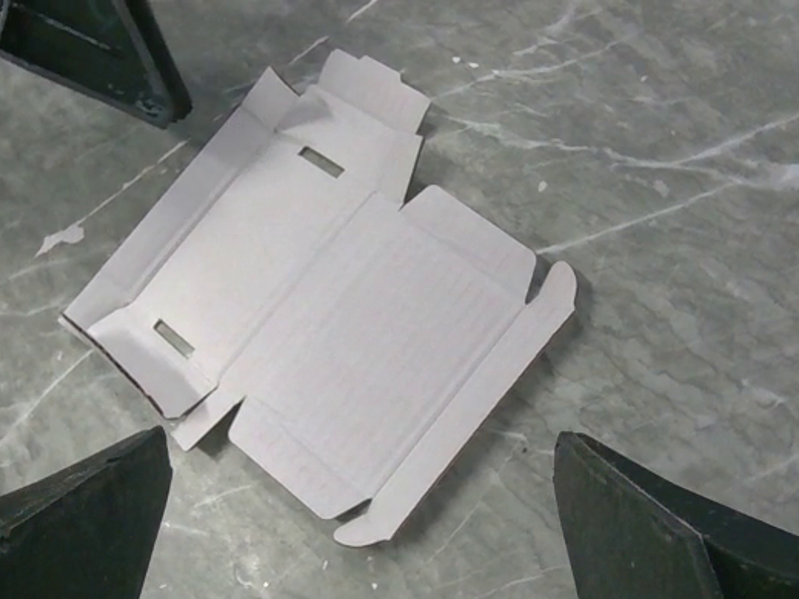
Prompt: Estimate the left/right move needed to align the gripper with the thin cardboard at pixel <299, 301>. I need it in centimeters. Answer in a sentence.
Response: The left/right displacement of the thin cardboard at pixel <299, 301> relative to the tool tip is 3.9 centimeters to the left.

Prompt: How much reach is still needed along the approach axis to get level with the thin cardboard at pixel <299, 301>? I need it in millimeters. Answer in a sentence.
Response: The along-axis distance from the fingertips to the thin cardboard at pixel <299, 301> works out to 162 millimeters.

